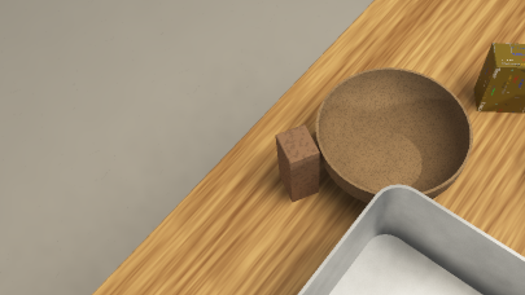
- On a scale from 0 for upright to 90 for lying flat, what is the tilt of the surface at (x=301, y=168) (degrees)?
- about 0°
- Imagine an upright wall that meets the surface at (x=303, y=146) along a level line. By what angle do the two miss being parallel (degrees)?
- about 90°
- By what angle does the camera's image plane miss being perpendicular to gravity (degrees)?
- about 32°
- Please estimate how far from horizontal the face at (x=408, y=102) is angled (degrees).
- about 59°
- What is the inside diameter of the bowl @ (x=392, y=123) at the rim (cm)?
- about 13 cm
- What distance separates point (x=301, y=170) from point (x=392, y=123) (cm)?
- about 12 cm
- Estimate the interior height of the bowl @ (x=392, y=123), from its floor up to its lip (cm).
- about 6 cm
